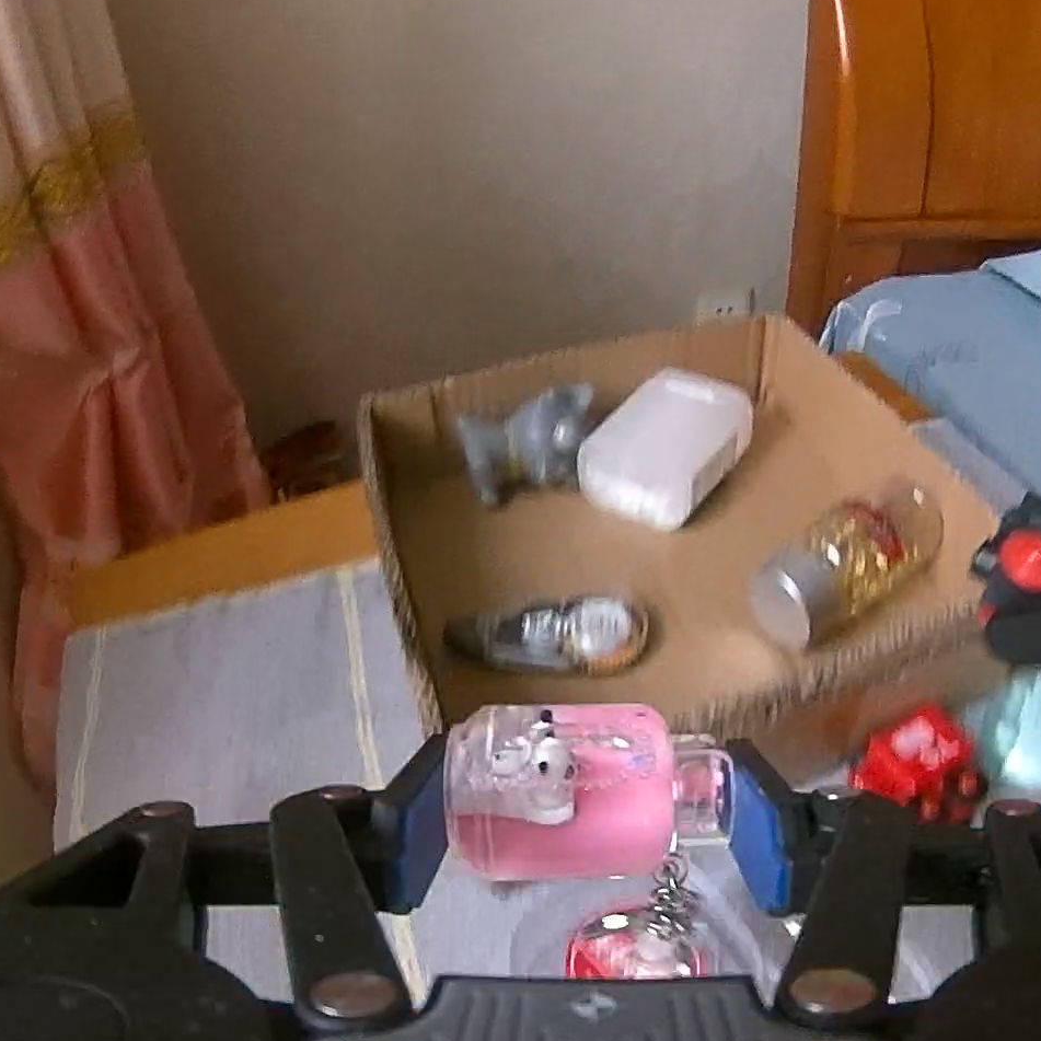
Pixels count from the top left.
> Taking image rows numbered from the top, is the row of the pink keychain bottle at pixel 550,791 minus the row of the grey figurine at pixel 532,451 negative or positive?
positive
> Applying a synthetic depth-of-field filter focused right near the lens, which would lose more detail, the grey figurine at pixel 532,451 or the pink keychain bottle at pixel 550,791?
the grey figurine
